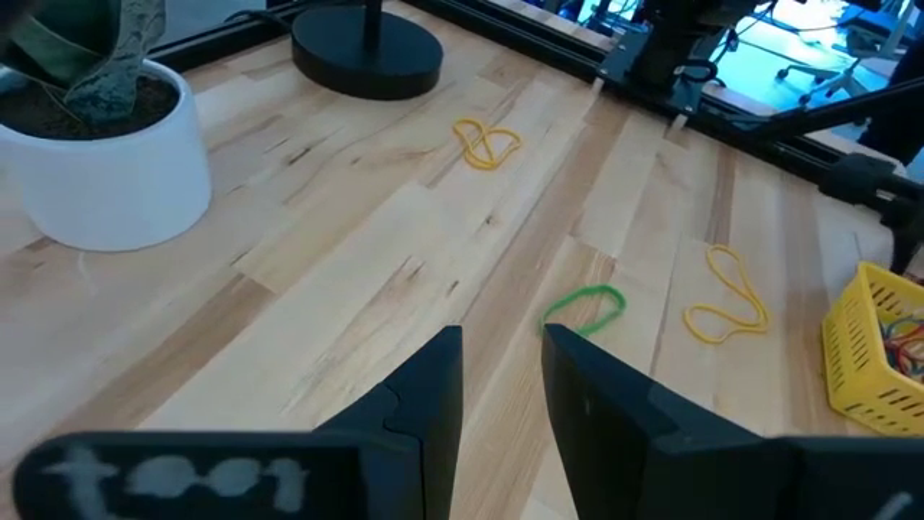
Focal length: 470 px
Q1. In image coordinates, is the white plant pot at pixel [117, 192] located right or left of the shallow yellow plastic bin at pixel [874, 395]?
A1. left

Q2. Considering only the vertical axis of the image, is the shallow yellow plastic bin at pixel [874, 395] down or up from the white plant pot at pixel [117, 192]?
A2. down

